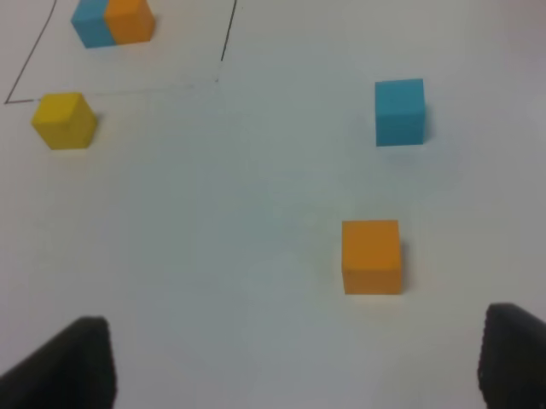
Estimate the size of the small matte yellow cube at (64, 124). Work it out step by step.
Physical span: about 5.2 cm
Edges: (63, 94), (65, 148)
Span in pixels = sqrt((65 - 63)^2 + (148 - 94)^2) = 54 px
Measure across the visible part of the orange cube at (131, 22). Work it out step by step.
Physical span: about 5.6 cm
Edges: (106, 22), (154, 22)
Span in pixels = 154 - 106 = 48 px
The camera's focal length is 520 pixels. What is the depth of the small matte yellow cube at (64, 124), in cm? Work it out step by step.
Distance = focal length * physical span / span in pixels = 520 * 5.2 / 54 = 50.1 cm
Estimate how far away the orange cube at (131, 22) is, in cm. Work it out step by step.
Distance = focal length * physical span / span in pixels = 520 * 5.6 / 48 = 60.7 cm
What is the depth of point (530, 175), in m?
0.419
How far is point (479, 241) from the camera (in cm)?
39.0
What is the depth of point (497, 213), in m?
0.403
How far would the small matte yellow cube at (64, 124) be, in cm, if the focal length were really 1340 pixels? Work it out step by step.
Distance = focal length * physical span / span in pixels = 1340 * 5.2 / 54 = 129.0 cm
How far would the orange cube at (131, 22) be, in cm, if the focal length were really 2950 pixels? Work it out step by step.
Distance = focal length * physical span / span in pixels = 2950 * 5.6 / 48 = 344.2 cm
